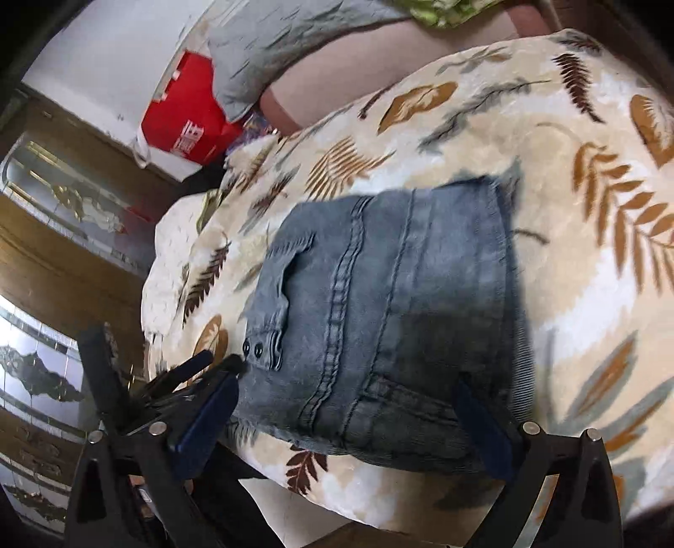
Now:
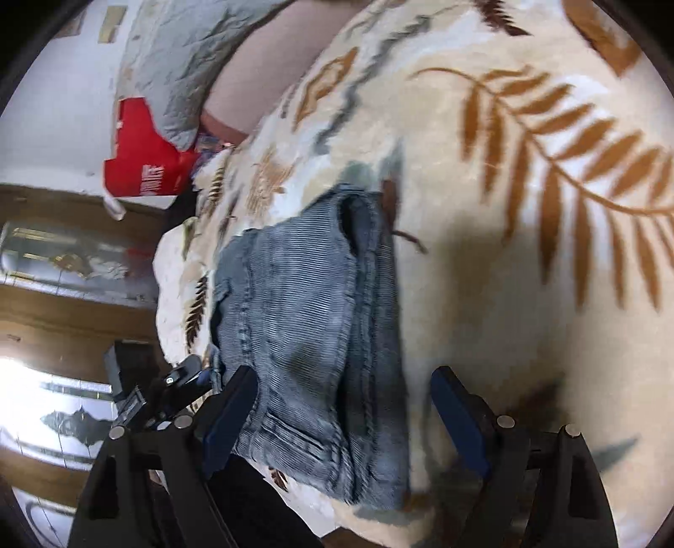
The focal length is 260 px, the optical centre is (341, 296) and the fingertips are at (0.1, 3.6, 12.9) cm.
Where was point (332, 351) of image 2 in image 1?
[487, 304]
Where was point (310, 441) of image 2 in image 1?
[446, 406]
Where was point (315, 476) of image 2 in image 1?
[448, 448]
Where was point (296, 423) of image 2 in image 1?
[421, 387]
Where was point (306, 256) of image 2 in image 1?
[452, 222]
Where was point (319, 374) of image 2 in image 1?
[469, 327]
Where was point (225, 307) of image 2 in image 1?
[307, 258]
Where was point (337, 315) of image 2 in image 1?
[490, 275]
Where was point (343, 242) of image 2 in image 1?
[498, 219]
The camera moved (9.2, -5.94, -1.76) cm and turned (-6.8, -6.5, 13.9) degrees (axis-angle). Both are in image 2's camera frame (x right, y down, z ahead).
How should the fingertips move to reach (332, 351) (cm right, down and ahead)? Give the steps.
Same point in image 1: (487, 304)
Lens distortion: too large to triangulate
Depth by eye ≈ 13.1 cm
Right of the camera = (x − centre x) × depth ÷ focal length = (332 − 341) × 13.1 ÷ 260 = -0.5 cm
Down from the camera = (y − centre y) × depth ÷ focal length = (351 − 296) × 13.1 ÷ 260 = 2.8 cm
From the fingertips = (right, down, depth) − fingertips = (-0.5, 2.8, 13.1) − (0.1, 3.6, 12.9) = (-0.6, -0.8, 0.2) cm
Is that point where the fingertips would close? yes
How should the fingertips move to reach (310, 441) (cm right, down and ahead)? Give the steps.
Same point in image 1: (446, 406)
Lens distortion: too large to triangulate
Depth by eye ≈ 13.4 cm
Right of the camera ≈ -1.8 cm
Down from the camera ≈ 8.4 cm
From the fingertips = (right, down, depth) − fingertips = (-1.8, 8.4, 13.4) − (0.1, 3.6, 12.9) = (-1.9, 4.8, 0.5) cm
Is that point where the fingertips would close? no
